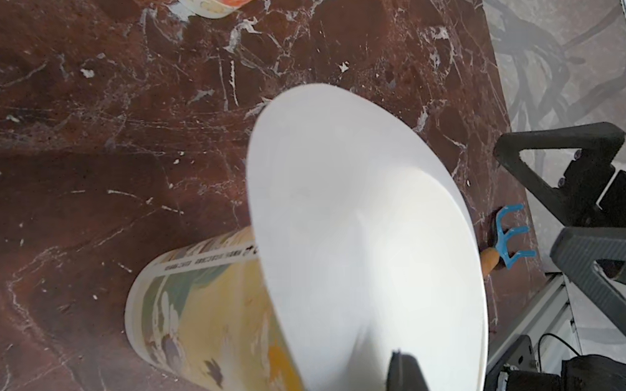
what depth is point (103, 164) at
1. 245 millimeters
2. 402 millimeters
3. 150 millimeters
4. 92 millimeters
Answer: 1
How far away does point (252, 67) sit from the point where this was shot?
1. 321 millimeters
2. 564 millimeters
Answer: 1
Where along the depth axis is point (263, 203), counting from the camera?
1. 345 millimeters
2. 693 millimeters
3. 172 millimeters
4. 85 millimeters
Answer: 4
Distance of point (473, 168) from the lens?
1. 928 millimeters
2. 548 millimeters
3. 1572 millimeters
Answer: 2
Judge whether point (398, 323) lies more than 200 millimeters away from the camera.
1. Yes
2. No
Answer: 2
